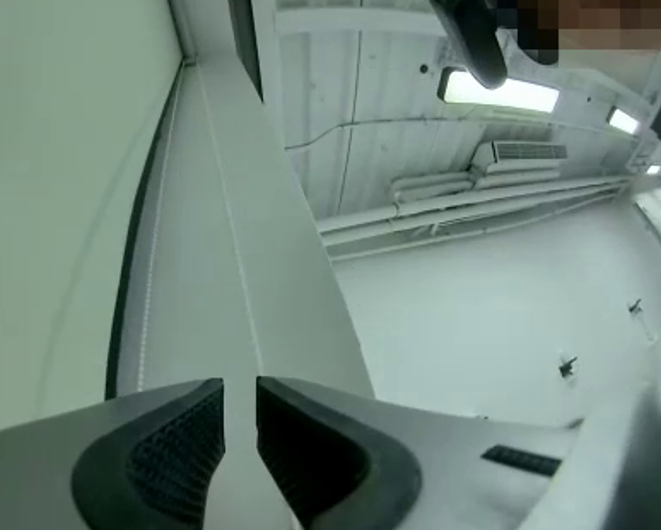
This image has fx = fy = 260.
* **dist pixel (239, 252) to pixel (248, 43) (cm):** 124.9
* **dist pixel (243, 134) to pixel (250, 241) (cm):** 28.2
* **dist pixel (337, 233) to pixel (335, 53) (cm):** 140.5
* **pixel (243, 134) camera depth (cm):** 45.4
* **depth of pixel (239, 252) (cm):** 29.7
